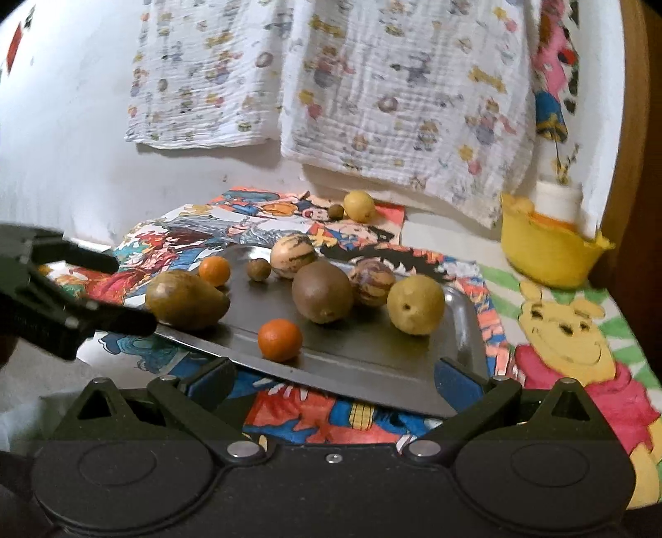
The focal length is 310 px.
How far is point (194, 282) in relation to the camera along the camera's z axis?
0.24m

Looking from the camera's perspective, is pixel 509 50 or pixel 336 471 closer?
pixel 336 471

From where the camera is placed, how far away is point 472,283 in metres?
0.38

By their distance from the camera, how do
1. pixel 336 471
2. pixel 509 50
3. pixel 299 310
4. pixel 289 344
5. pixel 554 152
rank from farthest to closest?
pixel 554 152 → pixel 509 50 → pixel 299 310 → pixel 289 344 → pixel 336 471

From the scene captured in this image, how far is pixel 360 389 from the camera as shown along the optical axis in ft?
0.65

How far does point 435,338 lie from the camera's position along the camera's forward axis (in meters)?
0.28

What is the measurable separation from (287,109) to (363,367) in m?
0.47

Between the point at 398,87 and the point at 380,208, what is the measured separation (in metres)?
0.24

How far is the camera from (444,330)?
0.942 ft

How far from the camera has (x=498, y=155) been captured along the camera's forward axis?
45.5 centimetres

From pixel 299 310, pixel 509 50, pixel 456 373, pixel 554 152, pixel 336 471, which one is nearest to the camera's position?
pixel 336 471

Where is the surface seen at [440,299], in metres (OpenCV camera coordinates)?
(0.091, 0.012, 0.257)

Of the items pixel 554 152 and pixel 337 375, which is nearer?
pixel 337 375

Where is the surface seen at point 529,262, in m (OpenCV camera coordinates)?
(0.293, -0.035, 0.401)

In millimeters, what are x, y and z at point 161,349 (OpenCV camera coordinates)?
(-143, 53, 224)

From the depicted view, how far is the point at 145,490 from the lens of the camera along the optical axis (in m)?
0.04

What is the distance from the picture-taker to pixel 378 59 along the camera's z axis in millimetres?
443

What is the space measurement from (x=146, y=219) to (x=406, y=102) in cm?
78.0

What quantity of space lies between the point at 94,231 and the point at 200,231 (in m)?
0.86

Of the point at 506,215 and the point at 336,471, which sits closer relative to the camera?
the point at 336,471

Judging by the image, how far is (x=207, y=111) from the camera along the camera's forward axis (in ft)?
1.92

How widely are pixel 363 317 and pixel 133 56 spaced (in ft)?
3.10

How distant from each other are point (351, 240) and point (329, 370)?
0.895 feet
